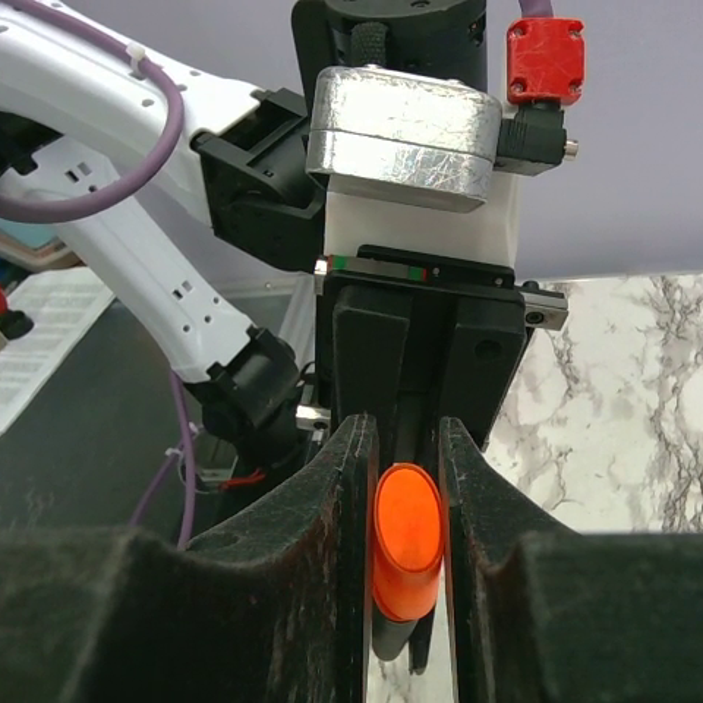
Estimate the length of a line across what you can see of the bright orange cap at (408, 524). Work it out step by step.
Actual span ≈ 3.3 cm
Endpoints: (408, 465), (408, 620)
Apparent span = 620 − 465 = 155 px
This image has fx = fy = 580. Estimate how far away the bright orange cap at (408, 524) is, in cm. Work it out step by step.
Distance = focal length × actual span / apparent span = 580 × 3.3 / 155 = 12.3 cm
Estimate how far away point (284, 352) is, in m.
0.51
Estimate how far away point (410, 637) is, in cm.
18.5
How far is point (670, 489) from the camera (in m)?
0.49
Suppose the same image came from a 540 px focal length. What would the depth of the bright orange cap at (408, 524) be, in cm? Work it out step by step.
Distance = focal length × actual span / apparent span = 540 × 3.3 / 155 = 11.5 cm
